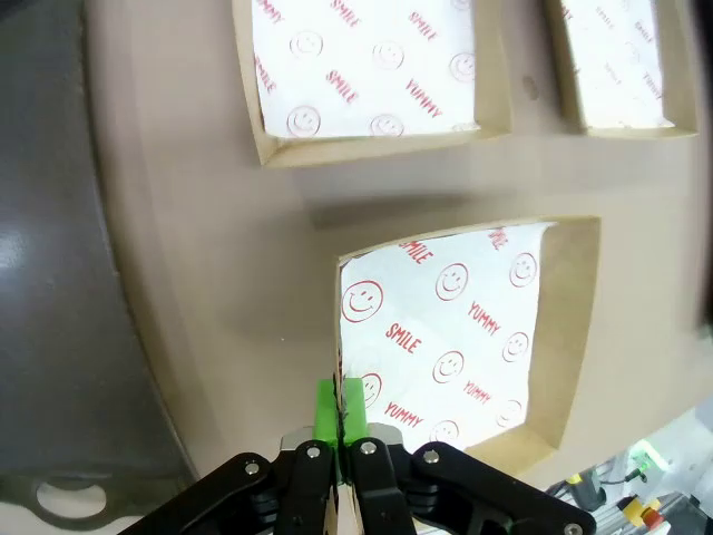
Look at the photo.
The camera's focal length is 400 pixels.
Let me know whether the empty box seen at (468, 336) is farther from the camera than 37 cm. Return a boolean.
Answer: false
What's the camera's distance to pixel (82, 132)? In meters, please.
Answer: about 0.180 m
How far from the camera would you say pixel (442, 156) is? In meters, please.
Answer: about 0.226 m
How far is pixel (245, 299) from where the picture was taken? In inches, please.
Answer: about 9.1 in
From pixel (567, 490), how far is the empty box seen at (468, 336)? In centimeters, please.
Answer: about 56.9 cm
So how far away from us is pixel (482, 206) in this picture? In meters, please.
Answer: about 0.239 m
